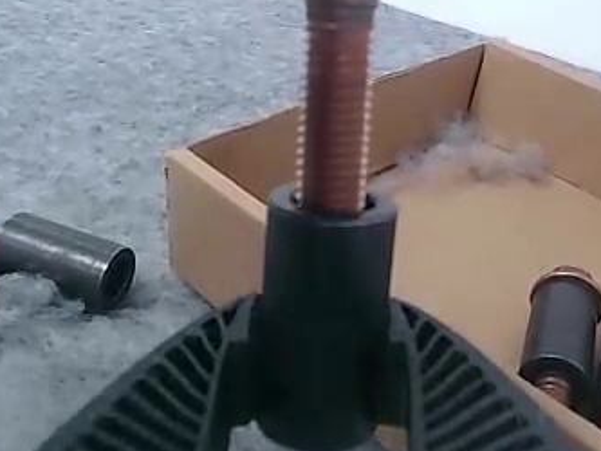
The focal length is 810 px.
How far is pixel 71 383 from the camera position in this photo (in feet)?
0.702

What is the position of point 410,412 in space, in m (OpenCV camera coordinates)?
(0.014, 0.023, 0.103)

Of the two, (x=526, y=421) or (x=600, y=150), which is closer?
(x=526, y=421)

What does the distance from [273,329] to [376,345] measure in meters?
0.015

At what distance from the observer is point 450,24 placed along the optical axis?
0.501m

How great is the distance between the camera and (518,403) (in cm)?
9.8

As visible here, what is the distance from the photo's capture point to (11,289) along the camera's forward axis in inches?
9.35

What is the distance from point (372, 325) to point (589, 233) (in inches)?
8.14

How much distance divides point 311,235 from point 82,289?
0.149 meters

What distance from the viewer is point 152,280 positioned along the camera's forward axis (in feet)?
0.849

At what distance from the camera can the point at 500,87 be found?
13.36 inches

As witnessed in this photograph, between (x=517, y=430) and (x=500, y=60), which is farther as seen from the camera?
(x=500, y=60)

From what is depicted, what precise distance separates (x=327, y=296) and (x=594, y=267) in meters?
0.197

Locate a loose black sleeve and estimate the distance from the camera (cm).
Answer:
(65, 260), 24.3 cm

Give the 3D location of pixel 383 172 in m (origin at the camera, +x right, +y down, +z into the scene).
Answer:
(0.034, -0.022, 0.332)

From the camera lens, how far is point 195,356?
0.370 ft

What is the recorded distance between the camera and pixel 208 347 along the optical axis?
0.114 metres

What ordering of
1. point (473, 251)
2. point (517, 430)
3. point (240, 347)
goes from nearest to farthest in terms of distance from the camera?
point (517, 430), point (240, 347), point (473, 251)
